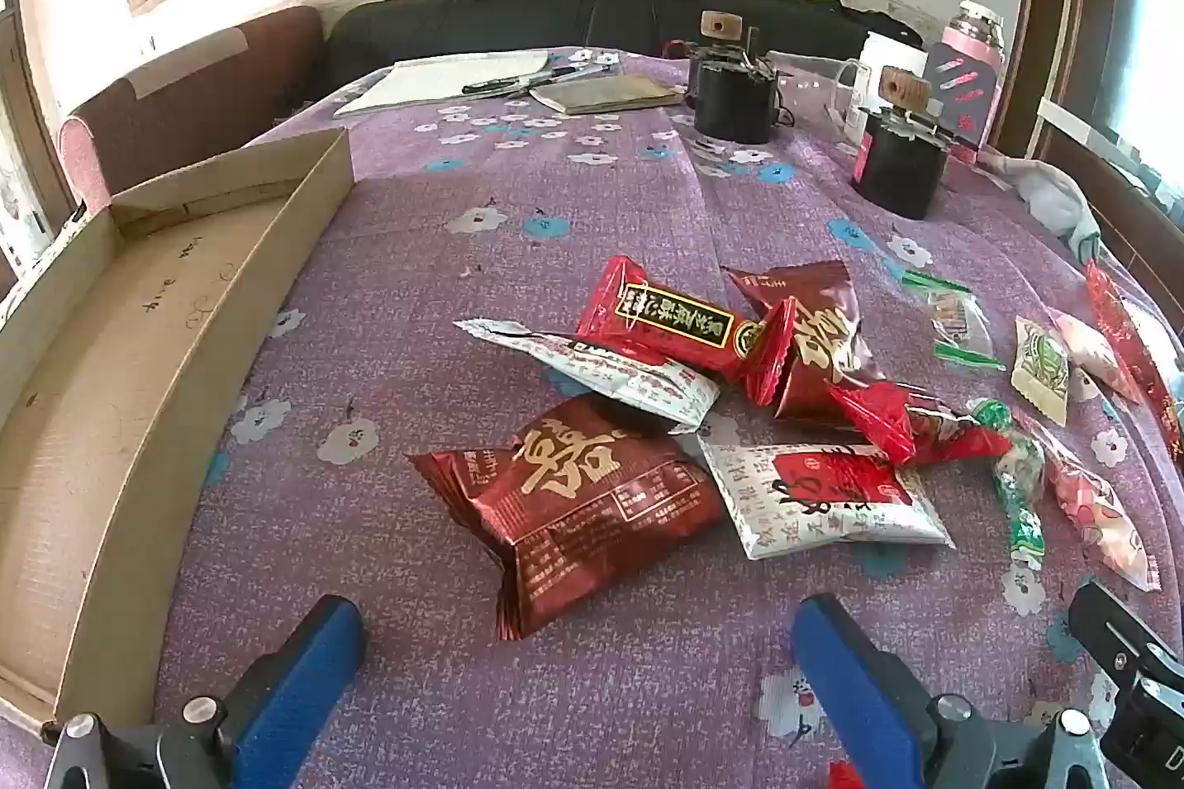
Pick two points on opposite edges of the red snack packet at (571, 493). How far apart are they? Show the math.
Actual size ~ 4.2 cm
Edge pixels: (535, 420), (615, 580)
Size in pixels = sqrt((615 - 535)**2 + (580 - 420)**2) = 179 px
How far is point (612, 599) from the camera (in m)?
0.12
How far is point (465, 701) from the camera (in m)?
0.10
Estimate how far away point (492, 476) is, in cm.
11.0
